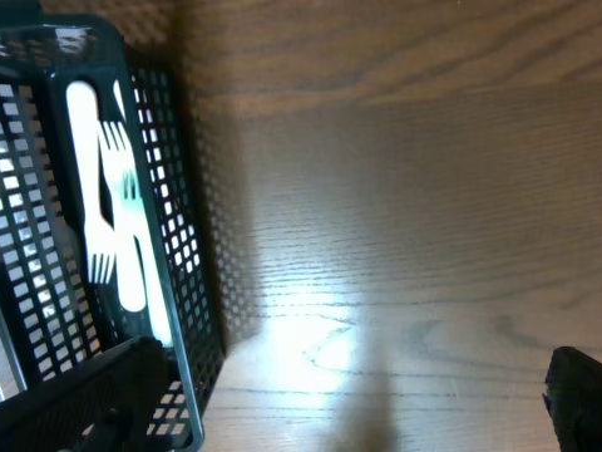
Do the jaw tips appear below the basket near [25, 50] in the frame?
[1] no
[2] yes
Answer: 2
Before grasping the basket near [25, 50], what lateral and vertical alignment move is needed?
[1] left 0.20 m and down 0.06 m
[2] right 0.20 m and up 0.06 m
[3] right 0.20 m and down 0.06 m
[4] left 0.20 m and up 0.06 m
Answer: 4
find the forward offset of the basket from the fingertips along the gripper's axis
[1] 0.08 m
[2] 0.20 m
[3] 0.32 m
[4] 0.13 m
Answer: 2
